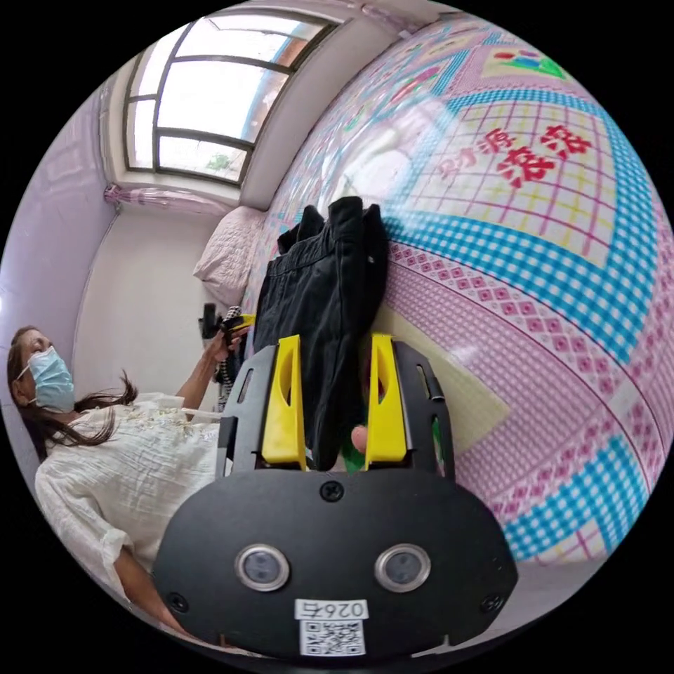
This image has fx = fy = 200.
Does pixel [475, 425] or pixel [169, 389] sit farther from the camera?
pixel [169, 389]
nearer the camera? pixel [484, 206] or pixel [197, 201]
pixel [484, 206]
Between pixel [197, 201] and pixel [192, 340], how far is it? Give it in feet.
6.1
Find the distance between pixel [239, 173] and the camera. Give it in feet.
5.8
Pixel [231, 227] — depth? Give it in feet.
6.4
